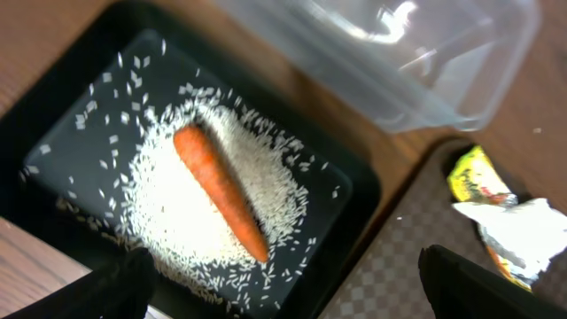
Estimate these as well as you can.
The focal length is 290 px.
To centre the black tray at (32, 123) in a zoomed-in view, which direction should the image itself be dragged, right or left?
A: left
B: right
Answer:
B
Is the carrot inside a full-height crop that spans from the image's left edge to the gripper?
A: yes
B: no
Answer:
A
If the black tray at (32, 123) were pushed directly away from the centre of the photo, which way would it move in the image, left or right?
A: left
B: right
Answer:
A
